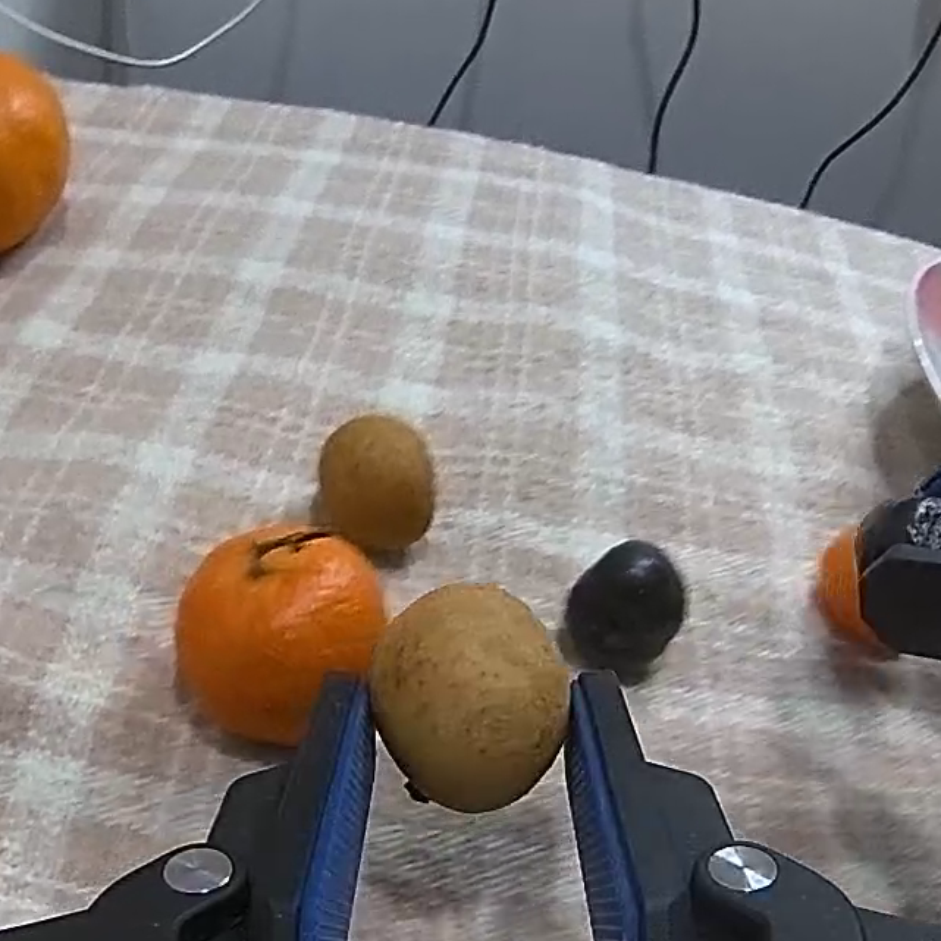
Question: Seen from the wrist camera, is moving the small brown fruit near (467, 667) toward the dark fruit near (630, 607) a move to the right or to the left?
Answer: Right.

Question: I'm curious, is the small brown fruit near (467, 667) narrower than 2 inches? (Y/N)
Answer: Y.

Question: Benchmarked against the small brown fruit near (467, 667), is the dark fruit near (630, 607) farther or closer from the viewer's standpoint?
Answer: Farther.

